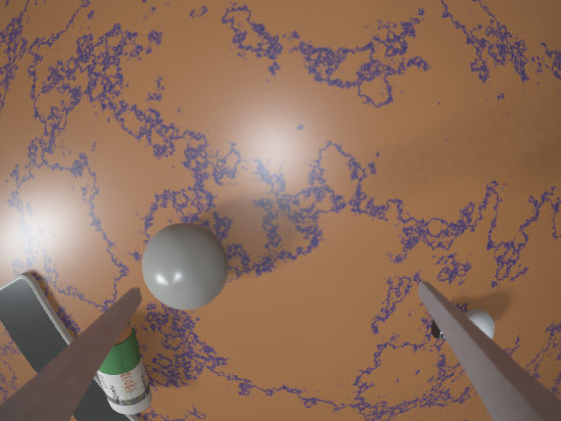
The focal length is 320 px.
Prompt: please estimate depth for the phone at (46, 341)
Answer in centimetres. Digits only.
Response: 18.6

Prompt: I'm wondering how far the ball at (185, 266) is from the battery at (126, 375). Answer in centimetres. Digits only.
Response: 10.1

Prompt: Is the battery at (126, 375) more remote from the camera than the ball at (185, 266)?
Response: Yes.

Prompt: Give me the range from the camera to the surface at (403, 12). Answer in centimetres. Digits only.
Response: 13.6

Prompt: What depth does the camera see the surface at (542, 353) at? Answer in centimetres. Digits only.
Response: 18.9

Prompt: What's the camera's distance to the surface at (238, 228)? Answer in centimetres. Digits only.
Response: 16.7

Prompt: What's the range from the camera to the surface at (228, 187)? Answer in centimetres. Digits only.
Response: 16.2

